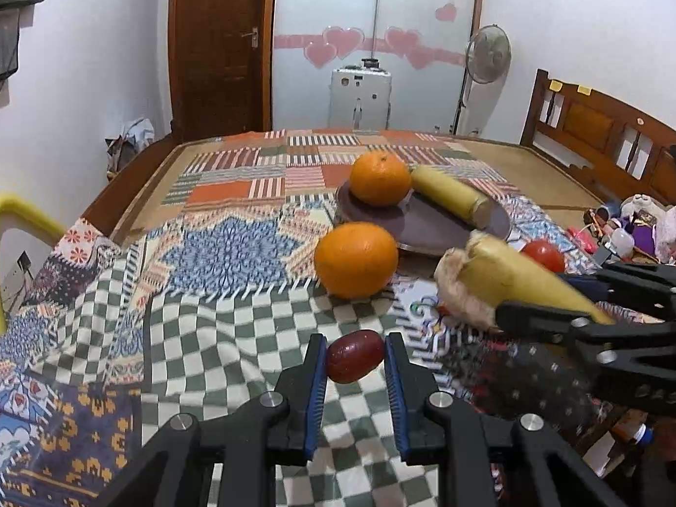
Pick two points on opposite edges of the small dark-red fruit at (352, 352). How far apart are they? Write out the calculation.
Physical size ≈ 1.8 cm
Edge pixels: (344, 335), (364, 376)
Size in the image = sqrt((364 - 344)^2 + (376 - 335)^2) = 46 px
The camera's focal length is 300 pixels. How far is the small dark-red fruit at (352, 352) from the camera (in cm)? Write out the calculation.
Depth = focal length * physical size / size in the image = 300 * 1.8 / 46 = 11.7 cm
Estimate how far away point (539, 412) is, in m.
0.15
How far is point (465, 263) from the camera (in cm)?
15.5
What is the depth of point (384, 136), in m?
1.24
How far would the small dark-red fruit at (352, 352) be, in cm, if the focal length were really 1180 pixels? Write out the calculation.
Depth = focal length * physical size / size in the image = 1180 * 1.8 / 46 = 46.2 cm
